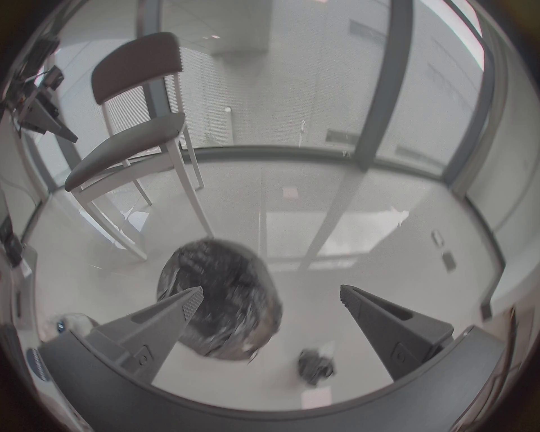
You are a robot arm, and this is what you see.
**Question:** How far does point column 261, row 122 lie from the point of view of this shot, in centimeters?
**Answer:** 89.6 centimeters from the camera.

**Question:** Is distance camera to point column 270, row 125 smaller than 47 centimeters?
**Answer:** No.

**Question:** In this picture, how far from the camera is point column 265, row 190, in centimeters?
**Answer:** About 79.2 centimeters.

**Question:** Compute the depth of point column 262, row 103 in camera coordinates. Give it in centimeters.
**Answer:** Point column 262, row 103 sits about 79.8 centimeters away.

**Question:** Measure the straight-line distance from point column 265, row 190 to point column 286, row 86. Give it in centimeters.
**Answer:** 68.1 centimeters

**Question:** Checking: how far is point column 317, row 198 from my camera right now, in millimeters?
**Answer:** I'd say 766 millimeters.

